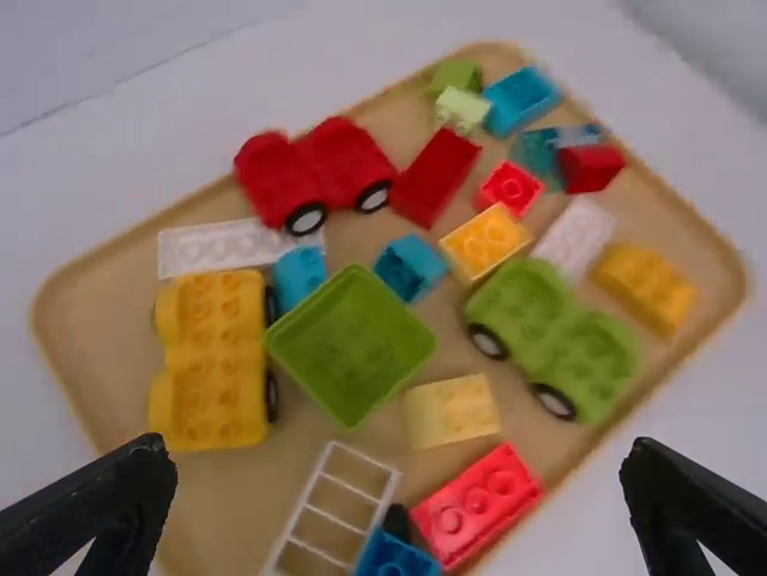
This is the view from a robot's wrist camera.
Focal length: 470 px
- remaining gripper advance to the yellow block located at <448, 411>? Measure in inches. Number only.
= 4.9
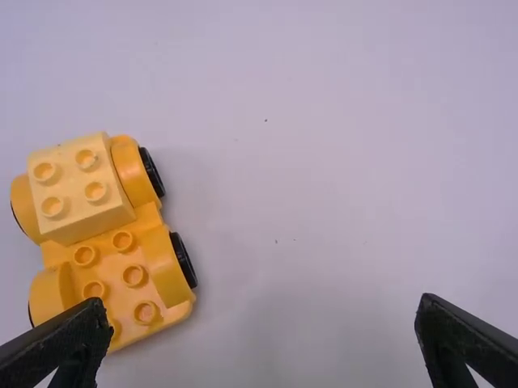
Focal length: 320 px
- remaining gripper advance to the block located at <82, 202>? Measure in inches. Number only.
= 1.6
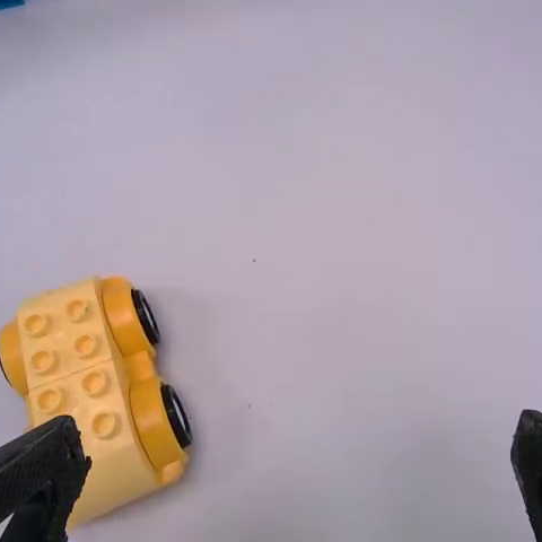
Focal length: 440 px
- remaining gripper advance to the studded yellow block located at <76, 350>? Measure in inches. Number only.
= 2.6
